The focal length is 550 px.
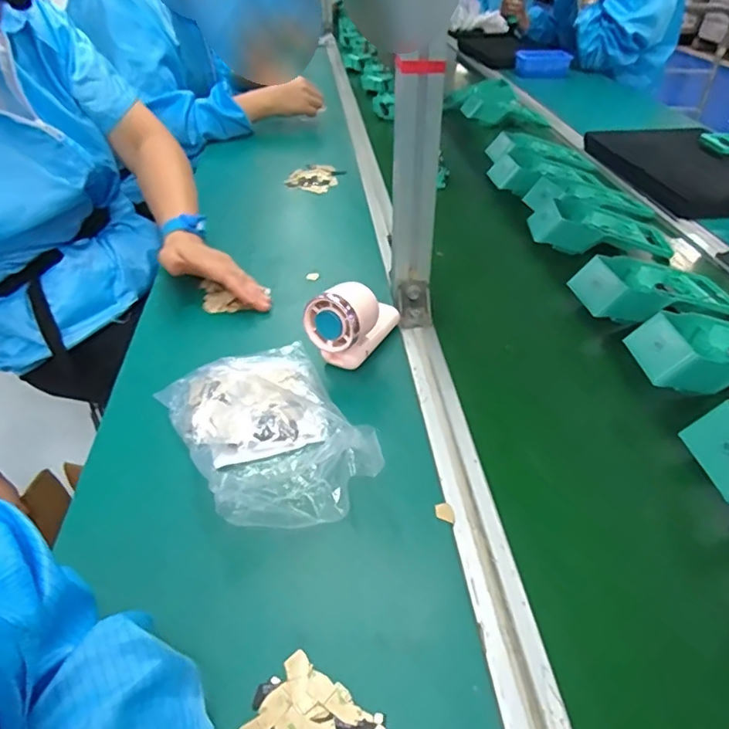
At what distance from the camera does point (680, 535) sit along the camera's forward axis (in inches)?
16.66

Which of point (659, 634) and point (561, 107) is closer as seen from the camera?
point (659, 634)

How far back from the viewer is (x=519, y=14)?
1771 mm

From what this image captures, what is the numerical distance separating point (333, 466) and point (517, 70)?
153.7 cm

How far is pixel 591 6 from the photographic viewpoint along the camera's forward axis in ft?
5.142

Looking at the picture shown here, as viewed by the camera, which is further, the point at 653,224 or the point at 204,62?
the point at 204,62

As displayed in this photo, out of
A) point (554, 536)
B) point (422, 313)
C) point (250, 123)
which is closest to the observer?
point (554, 536)

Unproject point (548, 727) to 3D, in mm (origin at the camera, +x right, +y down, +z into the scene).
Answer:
(104, 205, 313)

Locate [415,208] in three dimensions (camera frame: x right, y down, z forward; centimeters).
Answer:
(5.3, -16.4, 58.4)

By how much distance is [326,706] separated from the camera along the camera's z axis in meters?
0.322

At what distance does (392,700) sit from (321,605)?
0.073 metres

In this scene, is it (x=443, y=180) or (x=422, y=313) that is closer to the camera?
(x=422, y=313)

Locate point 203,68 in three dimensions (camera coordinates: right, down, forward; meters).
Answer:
(-0.380, -0.698, 1.307)

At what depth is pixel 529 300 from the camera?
2.263ft

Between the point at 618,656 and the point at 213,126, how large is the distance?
1.114m

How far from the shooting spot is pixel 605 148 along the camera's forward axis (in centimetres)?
105.1

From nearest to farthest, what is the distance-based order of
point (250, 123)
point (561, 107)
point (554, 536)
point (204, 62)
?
1. point (554, 536)
2. point (250, 123)
3. point (204, 62)
4. point (561, 107)

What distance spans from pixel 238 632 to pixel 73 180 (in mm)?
628

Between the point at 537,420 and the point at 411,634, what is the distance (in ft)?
0.814

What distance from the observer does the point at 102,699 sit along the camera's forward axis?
261 mm

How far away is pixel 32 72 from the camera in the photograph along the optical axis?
742mm

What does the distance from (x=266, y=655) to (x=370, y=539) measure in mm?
103

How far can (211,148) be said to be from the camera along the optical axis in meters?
1.129
